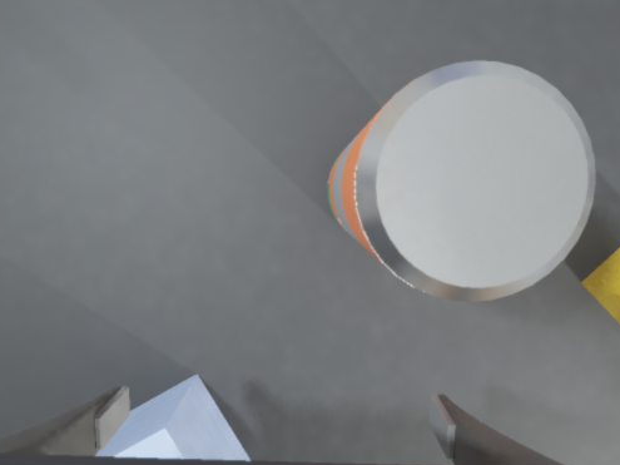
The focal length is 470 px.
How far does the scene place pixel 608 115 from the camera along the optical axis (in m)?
0.235

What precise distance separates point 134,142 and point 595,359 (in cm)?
25.7

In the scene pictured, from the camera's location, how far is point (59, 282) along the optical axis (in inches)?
9.36

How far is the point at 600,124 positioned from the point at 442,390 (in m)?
0.152

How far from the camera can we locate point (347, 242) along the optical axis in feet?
0.782

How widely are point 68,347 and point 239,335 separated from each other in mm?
90

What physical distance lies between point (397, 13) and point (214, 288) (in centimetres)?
16.1

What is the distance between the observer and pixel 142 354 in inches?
9.50

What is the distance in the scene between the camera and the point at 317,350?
0.242 metres

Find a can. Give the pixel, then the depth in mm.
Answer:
[469,181], 103 mm

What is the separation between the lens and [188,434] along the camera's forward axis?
0.200 m

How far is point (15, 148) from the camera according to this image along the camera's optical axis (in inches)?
9.14

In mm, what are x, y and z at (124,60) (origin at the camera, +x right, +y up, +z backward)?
(-90, 83, -230)

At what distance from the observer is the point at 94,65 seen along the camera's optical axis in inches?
9.04

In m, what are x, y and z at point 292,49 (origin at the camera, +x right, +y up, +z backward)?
(-0.009, 0.087, -0.230)
